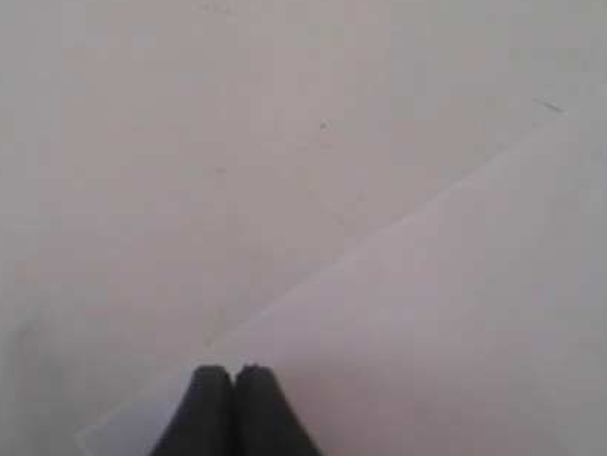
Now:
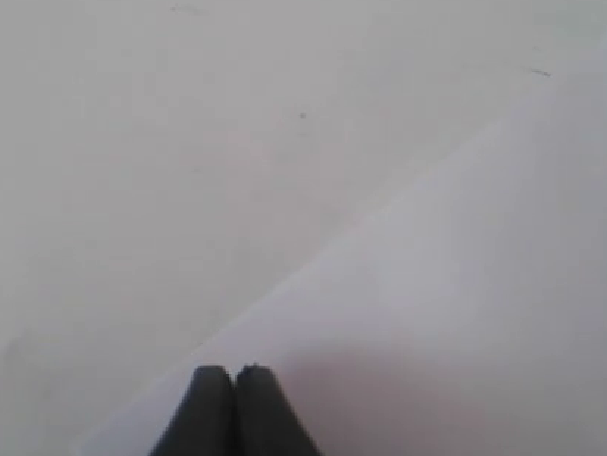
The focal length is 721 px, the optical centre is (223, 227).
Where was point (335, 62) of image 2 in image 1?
[357, 76]
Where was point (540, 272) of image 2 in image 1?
[538, 303]
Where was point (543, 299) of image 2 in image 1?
[540, 329]
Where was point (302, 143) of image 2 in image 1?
[319, 153]
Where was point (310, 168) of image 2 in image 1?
[326, 178]
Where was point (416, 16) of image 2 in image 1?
[437, 39]
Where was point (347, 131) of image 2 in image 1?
[364, 146]
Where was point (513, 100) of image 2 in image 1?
[524, 131]
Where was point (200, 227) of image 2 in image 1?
[216, 226]
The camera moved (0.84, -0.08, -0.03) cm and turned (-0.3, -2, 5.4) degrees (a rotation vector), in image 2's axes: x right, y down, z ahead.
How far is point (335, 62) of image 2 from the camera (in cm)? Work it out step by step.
Match in image 1: (357, 76)
Lens distortion: small
With the camera's turn undone = (357, 76) rotated by (0.3, 2, -5.4) degrees = (368, 58)
Shift in x = 368 - 335 = 33 px
Pixels from centre = 368 - 223 = 145 px
Depth = (focal length * move right - pixels from centre * move ahead) / shift = (721 * 0.84 - 145 * (-0.03)) / 33 = (605.64 - (-4.35)) / 33 = 609.99 / 33 = 18.5 cm
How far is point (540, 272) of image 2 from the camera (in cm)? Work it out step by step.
Match in image 1: (538, 303)
Lens distortion: small
With the camera's turn undone = (538, 303) rotated by (0.3, 2, -5.4) degrees = (574, 269)
Shift in x = 574 - 540 = 34 px
Pixels from centre = 574 - 223 = 351 px
Depth = (focal length * move right - pixels from centre * move ahead) / shift = (721 * 0.84 - 351 * (-0.03)) / 34 = (605.64 - (-10.53)) / 34 = 616.17 / 34 = 18.1 cm
